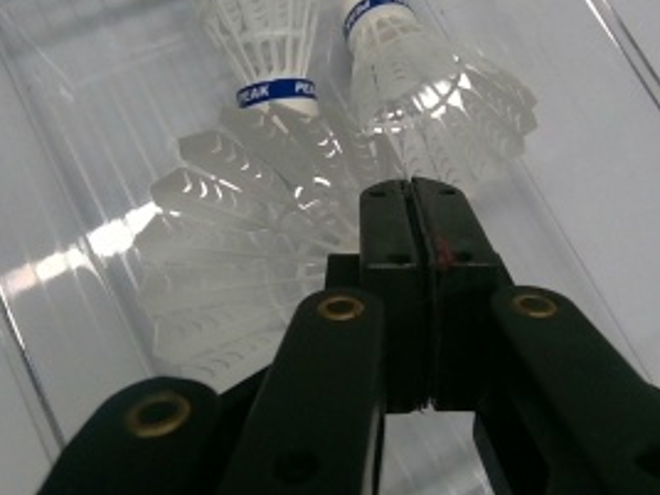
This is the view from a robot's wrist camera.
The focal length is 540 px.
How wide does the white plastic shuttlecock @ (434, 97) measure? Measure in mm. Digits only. 32
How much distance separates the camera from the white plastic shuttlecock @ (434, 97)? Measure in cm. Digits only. 15.8
